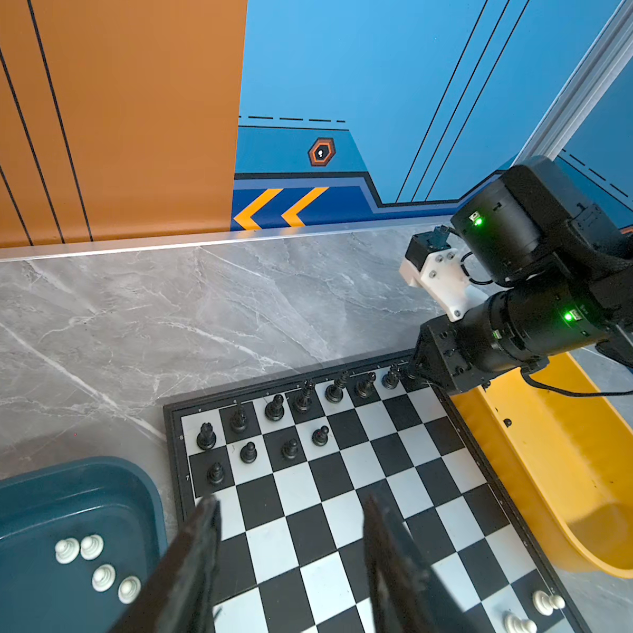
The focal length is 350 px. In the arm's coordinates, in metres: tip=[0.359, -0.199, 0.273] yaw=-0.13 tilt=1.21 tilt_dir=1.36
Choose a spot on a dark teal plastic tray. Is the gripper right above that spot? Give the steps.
Dark teal plastic tray: pixel (18, 492)
Spot straight below the gripper: (219, 608)
Error right in the image ≈ -0.154 m
Error up in the image ≈ 0.057 m
Image right, in the arm's axes = (cos(yaw), sin(yaw)) = (cos(-0.13), sin(-0.13)) = (0.992, -0.130)
Image up, in the arm's axes = (-sin(yaw), cos(yaw)) = (0.130, 0.992)
Move = error right × image right + error up × image up = -0.154 × (0.992, -0.130) + 0.057 × (0.130, 0.992) = (-0.145, 0.077) m
Target = tip + move = (0.359, -0.199) + (-0.145, 0.077) = (0.214, -0.122) m
Length of the move = √((-0.145)² + 0.077²) = 0.164 m
Lined up (within 0.02 m)? 0.164 ≥ 0.02, so no
